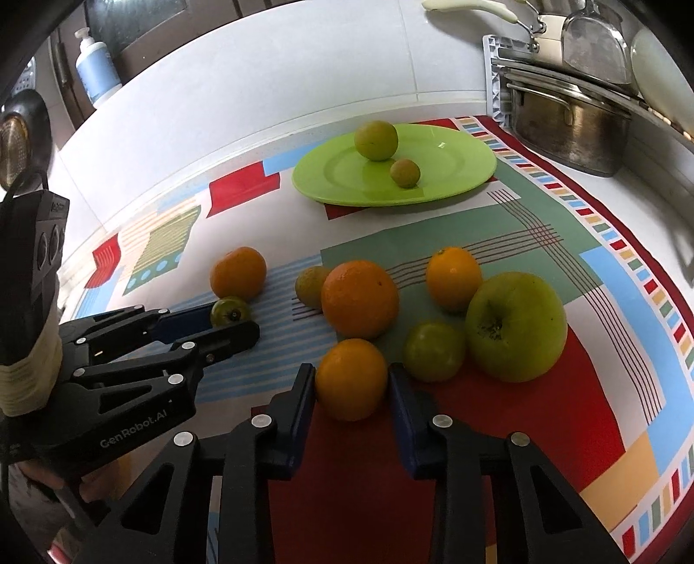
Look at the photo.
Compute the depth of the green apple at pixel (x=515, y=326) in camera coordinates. around 0.089 meters
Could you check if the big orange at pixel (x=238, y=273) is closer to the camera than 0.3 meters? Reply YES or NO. YES
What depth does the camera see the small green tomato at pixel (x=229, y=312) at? around 0.148 meters
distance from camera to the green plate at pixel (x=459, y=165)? around 0.233 meters
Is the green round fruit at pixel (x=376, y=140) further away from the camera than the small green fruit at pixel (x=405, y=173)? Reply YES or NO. YES
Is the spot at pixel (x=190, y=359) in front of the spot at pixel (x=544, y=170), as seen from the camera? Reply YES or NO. YES
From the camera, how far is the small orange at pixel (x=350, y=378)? around 0.101 meters
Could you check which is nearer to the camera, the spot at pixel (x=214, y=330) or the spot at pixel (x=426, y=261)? the spot at pixel (x=214, y=330)
